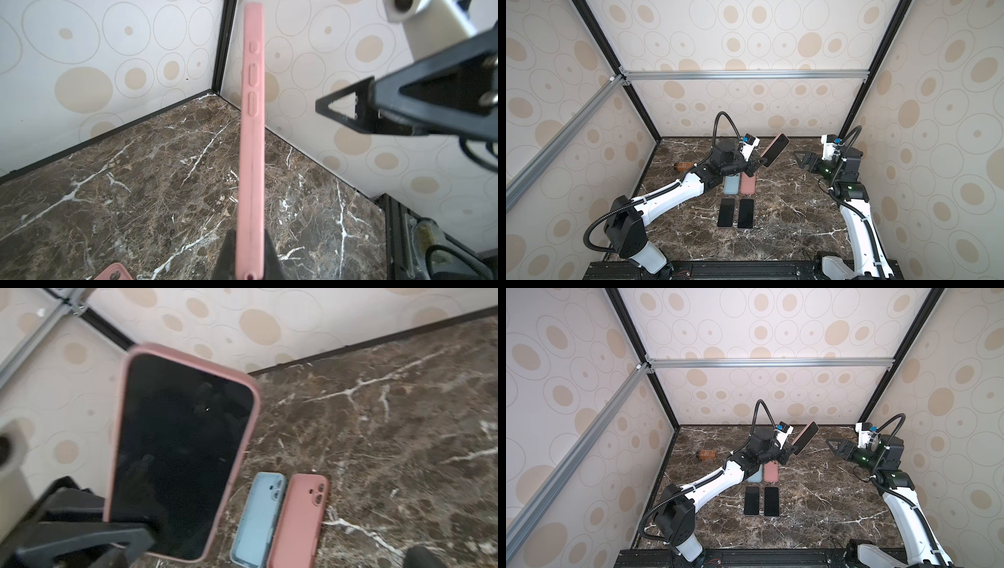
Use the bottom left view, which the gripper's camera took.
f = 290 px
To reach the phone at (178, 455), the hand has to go left.
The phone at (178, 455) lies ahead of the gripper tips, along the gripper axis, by 7.8 cm.
